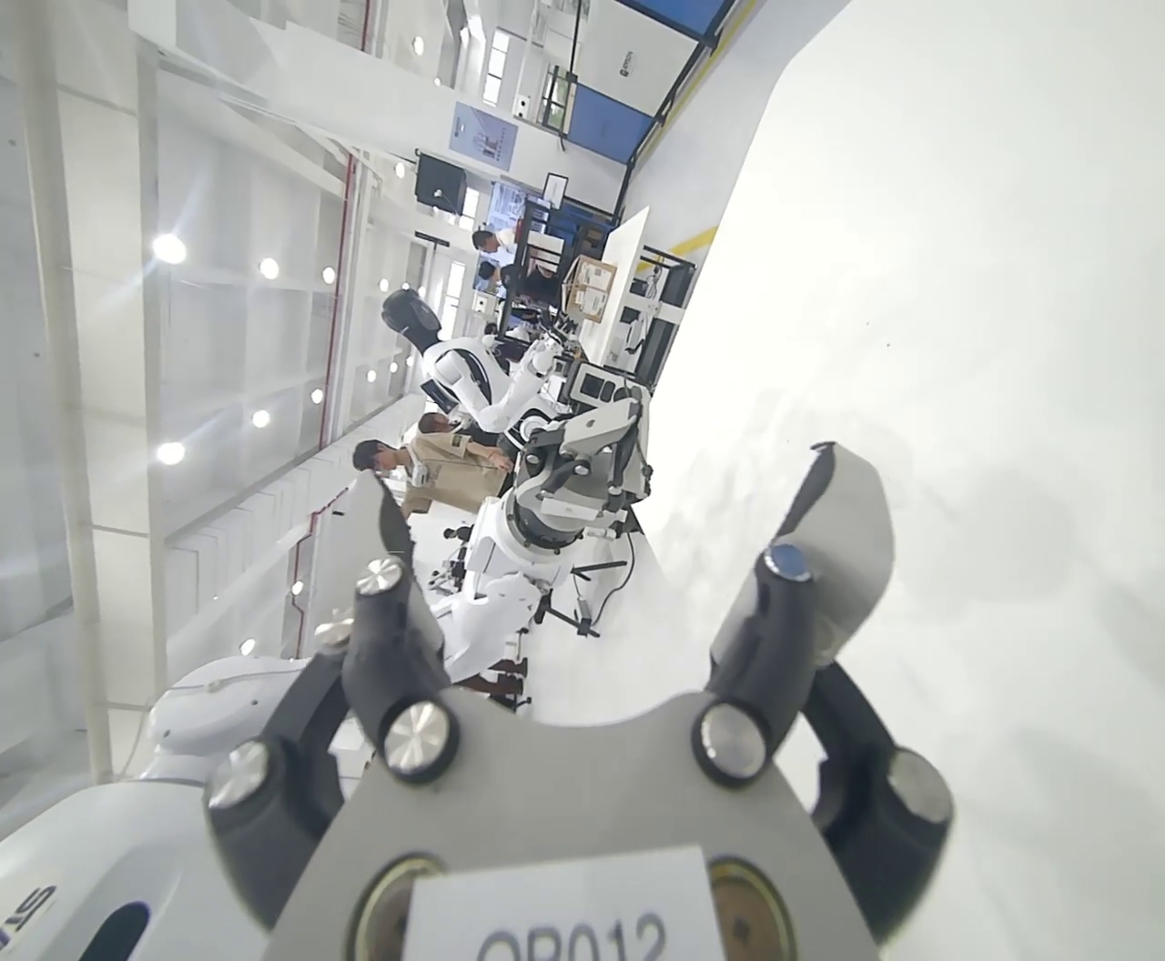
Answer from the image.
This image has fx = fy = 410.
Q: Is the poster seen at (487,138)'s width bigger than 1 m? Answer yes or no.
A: no
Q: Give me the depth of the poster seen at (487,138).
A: 4.21 m
